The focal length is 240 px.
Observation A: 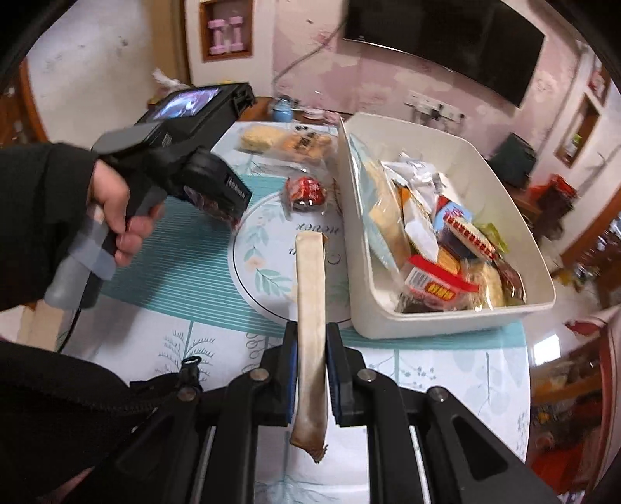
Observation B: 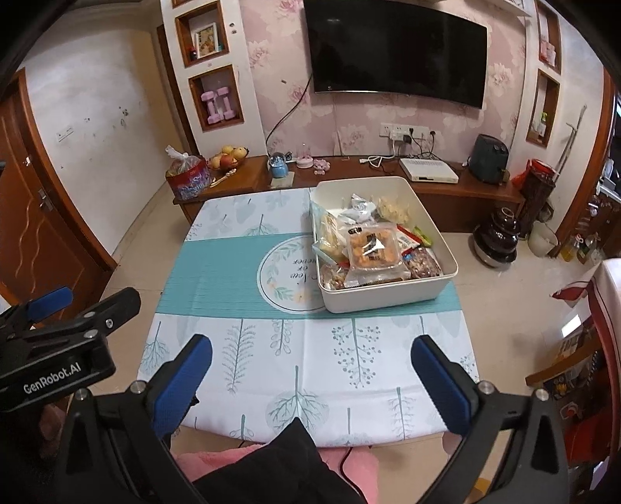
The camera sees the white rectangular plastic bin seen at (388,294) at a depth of 36.8 centimetres.
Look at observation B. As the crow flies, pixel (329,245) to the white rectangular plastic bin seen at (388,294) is 12.9 centimetres.
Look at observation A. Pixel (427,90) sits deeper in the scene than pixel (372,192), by 72.3 centimetres.
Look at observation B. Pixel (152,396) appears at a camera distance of 6.1 centimetres.
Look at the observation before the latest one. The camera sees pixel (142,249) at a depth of 25.5 centimetres.
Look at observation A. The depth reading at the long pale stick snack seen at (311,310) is 11.2 centimetres.
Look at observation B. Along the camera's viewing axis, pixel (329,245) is 40.6 centimetres out.
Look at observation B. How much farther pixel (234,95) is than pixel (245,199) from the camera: 36.5 centimetres.
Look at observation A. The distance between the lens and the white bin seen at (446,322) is 16.0 centimetres.
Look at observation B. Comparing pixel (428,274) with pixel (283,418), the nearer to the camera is pixel (283,418).
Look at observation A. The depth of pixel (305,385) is 9.8 centimetres.
